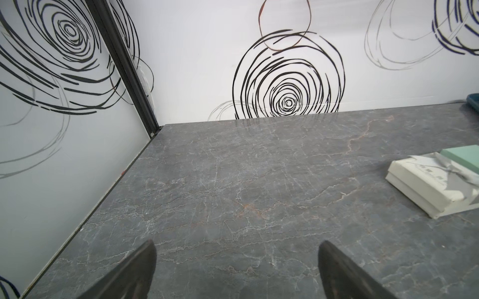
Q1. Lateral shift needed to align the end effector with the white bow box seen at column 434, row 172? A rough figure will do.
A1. Looks like 26cm right.

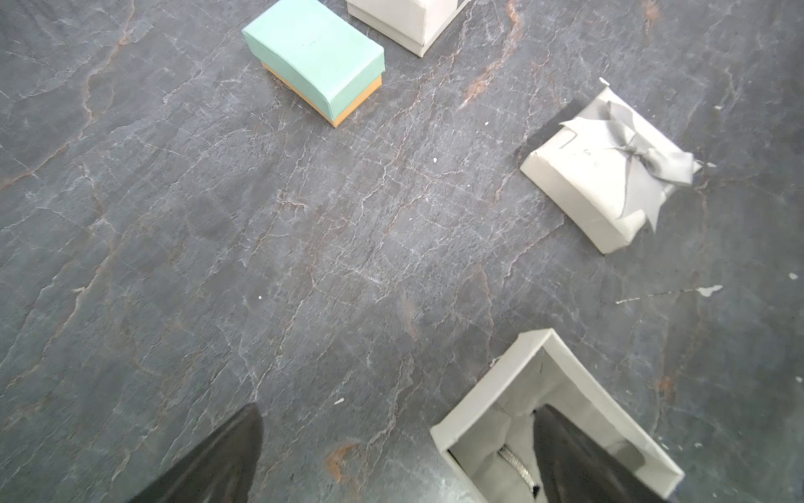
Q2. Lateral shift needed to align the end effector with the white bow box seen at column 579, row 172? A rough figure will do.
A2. Looks like 11cm right.

